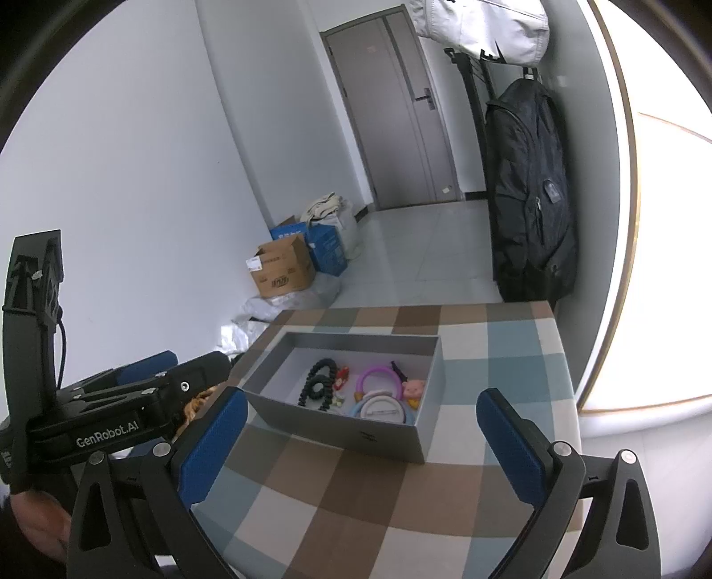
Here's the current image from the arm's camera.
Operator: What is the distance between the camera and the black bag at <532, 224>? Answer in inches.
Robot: 15.2 inches
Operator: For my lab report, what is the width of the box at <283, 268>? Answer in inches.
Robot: 11.6 inches
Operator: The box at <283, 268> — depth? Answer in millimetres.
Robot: 1207 millimetres
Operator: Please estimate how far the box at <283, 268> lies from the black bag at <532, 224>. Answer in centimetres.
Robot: 105.1 centimetres
